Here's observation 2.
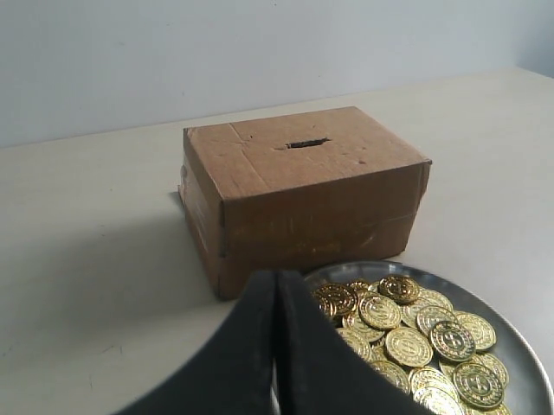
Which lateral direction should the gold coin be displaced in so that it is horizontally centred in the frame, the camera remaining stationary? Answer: left
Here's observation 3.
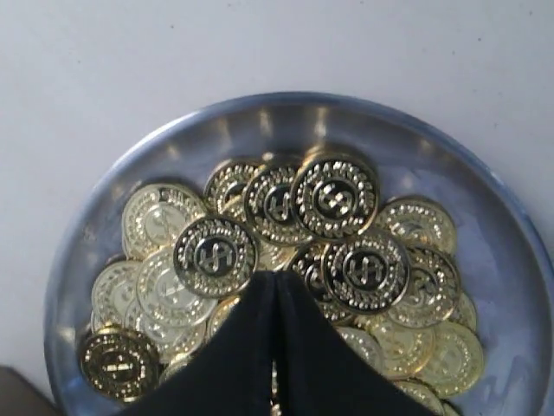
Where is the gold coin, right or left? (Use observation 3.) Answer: right
